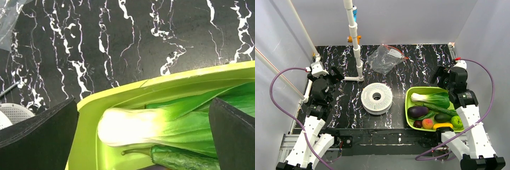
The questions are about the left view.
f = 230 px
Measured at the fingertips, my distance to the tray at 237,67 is 16.6cm.
